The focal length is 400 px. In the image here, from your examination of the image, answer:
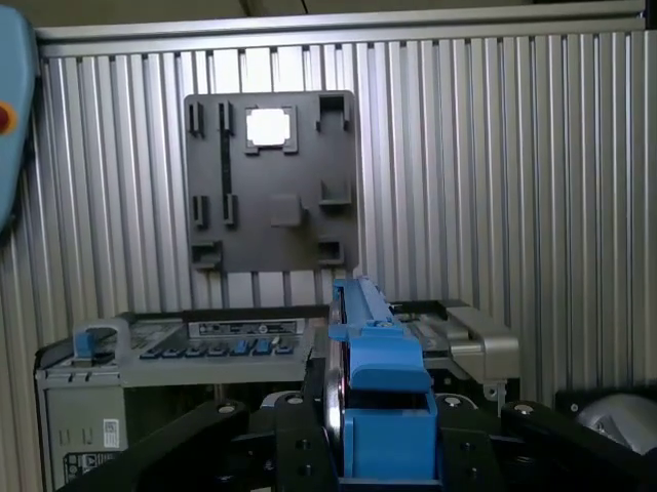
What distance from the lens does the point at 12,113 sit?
1.479 ft

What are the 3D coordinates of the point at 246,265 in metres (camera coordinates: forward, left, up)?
(0.497, 0.103, -0.022)

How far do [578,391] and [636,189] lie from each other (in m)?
0.27

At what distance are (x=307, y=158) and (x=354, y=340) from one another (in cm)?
40.5

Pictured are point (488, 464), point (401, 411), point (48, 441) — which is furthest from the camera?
point (48, 441)

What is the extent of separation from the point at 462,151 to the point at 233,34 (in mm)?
319

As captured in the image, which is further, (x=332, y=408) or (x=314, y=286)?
(x=314, y=286)

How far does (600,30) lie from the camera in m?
0.49

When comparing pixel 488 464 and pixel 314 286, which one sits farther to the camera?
pixel 314 286

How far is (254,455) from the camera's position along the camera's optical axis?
0.10m

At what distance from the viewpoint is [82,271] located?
0.50 metres

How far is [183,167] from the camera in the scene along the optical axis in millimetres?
496

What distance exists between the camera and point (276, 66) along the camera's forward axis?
19.41 inches

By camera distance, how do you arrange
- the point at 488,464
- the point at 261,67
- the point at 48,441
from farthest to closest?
the point at 261,67, the point at 48,441, the point at 488,464

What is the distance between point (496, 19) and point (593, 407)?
50.4 cm

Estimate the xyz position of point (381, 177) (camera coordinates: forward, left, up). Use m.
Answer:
(0.500, -0.063, 0.088)

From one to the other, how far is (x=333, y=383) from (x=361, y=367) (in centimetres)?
1.3

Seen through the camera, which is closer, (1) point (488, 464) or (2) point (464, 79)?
(1) point (488, 464)

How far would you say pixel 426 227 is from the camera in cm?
50.3

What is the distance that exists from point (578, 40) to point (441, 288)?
353 millimetres

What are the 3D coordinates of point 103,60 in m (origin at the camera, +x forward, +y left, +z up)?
(0.487, 0.279, 0.230)

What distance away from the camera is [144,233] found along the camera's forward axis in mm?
500

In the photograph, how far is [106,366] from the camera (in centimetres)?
34.2
